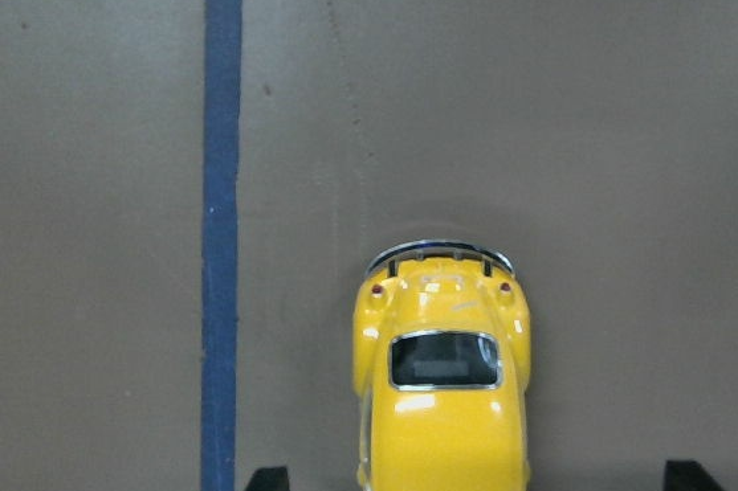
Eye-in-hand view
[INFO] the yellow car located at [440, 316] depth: 6 in
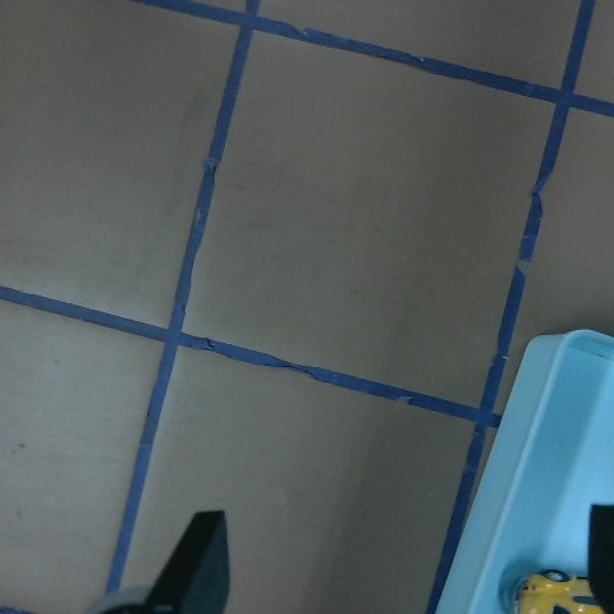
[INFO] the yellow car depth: 16 in
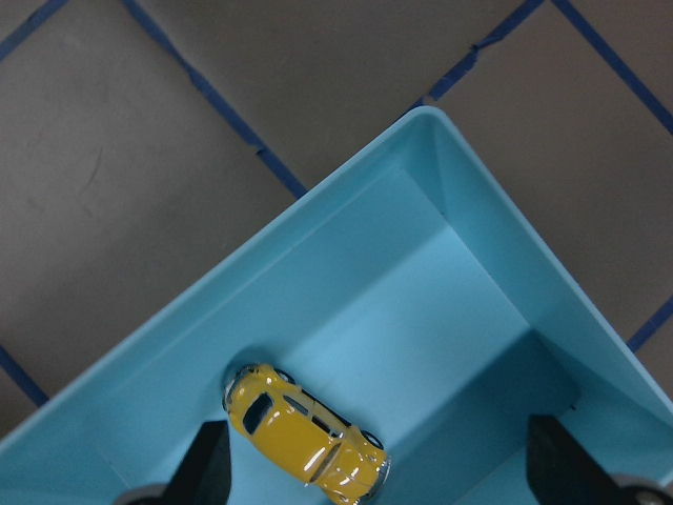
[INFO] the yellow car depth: 12 in
